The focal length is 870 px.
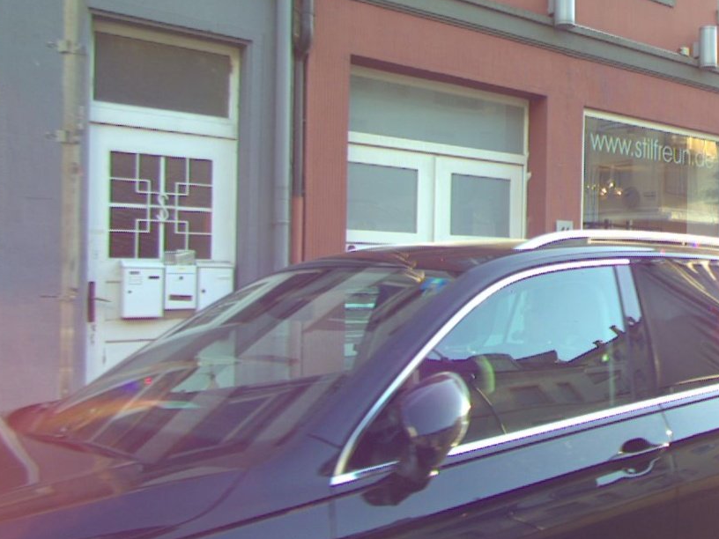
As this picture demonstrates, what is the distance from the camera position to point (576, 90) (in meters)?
8.43

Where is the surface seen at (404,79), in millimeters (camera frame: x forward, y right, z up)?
(7776, 410, 1603)

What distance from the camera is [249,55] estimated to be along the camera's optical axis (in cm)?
666

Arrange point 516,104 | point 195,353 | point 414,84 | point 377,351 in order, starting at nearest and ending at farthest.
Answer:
point 195,353 < point 377,351 < point 414,84 < point 516,104

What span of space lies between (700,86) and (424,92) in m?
3.66

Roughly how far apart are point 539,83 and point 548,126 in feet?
1.32

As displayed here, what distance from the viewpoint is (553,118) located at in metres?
8.25

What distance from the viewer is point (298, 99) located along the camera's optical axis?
686 centimetres

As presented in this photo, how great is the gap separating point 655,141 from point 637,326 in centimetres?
897

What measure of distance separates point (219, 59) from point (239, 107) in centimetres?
40

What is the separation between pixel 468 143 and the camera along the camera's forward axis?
8099mm

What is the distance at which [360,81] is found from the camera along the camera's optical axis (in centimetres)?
751

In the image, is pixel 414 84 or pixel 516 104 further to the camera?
pixel 516 104

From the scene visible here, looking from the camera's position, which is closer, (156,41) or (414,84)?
(156,41)

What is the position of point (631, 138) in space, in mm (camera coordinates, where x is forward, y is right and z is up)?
(10540, 3376, 1588)

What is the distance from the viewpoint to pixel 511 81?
7976 millimetres

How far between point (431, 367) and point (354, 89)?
432cm

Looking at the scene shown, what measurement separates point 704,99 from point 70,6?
25.3ft

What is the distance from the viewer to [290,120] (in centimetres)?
667

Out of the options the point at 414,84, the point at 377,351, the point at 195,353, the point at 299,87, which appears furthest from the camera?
the point at 414,84

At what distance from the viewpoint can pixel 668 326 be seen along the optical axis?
260 cm

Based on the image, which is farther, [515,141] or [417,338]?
[515,141]

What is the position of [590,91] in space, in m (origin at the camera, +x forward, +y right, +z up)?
(8.53, 2.31, 1.73)
